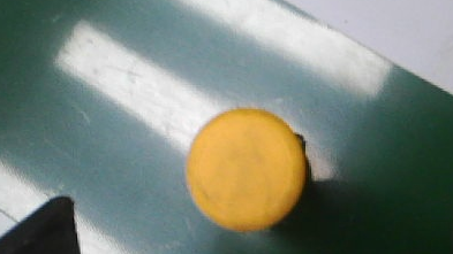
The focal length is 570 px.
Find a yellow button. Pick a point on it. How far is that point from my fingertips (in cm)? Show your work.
Where the fingertips would meet: at (275, 235), depth ~ 11.7 cm
Yellow button: at (246, 170), depth ~ 15.9 cm
Forward = object depth - fingertip depth = 15.9 - 11.7 = 4.2 cm
Right of the fingertips ~ -0.7 cm
Down from the fingertips ~ -0.6 cm
Distance = sqrt(forward**2 + right**2 + down**2) = sqrt(4.2**2 + (-0.7)**2 + (-0.6)**2) = 4.3 cm
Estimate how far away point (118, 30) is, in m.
0.266
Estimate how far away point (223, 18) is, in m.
0.263
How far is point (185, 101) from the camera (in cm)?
25.7
